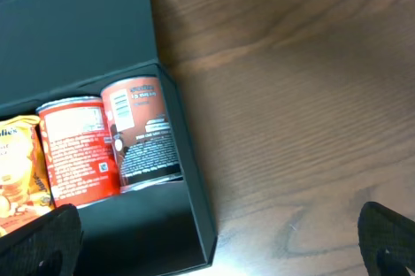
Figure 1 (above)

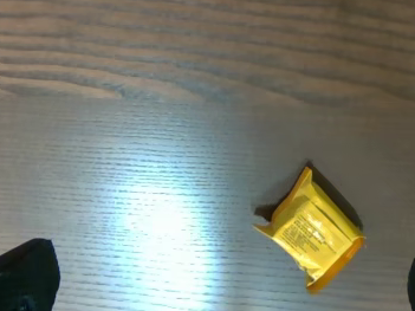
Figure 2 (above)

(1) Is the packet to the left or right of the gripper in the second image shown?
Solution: right
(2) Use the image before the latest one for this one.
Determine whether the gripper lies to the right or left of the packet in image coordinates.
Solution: right
